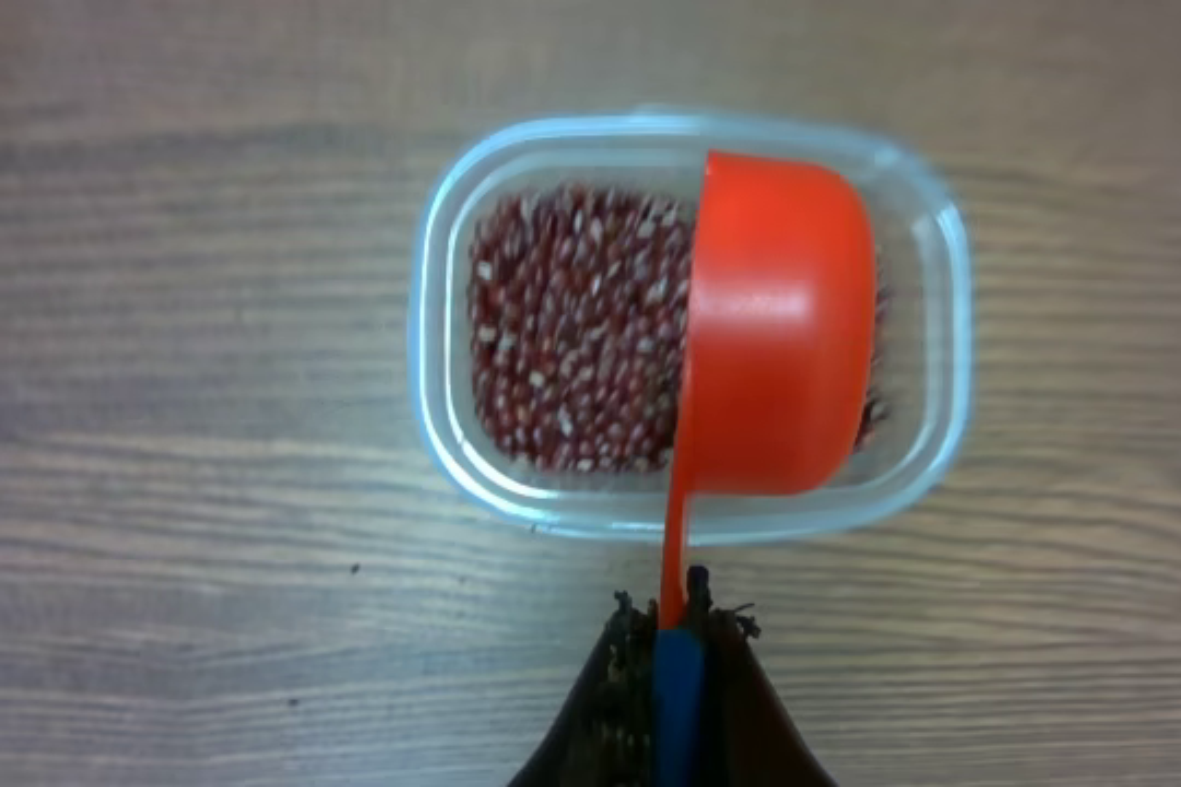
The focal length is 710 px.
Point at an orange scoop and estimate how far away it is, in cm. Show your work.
Position in the image: (779, 329)
Edge pixels: (684, 388), (860, 406)
Apparent size = √((860 - 684)² + (406 - 388)²) = 177 px
Real size ≈ 2.7 cm
Distance = focal length × real size / apparent size = 710 × 2.7 / 177 = 10.8 cm
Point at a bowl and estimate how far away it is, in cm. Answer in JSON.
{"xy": [644, 149], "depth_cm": 20.2}
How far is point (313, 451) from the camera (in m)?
0.26
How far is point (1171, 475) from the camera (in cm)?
29.1
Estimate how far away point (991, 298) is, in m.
0.29
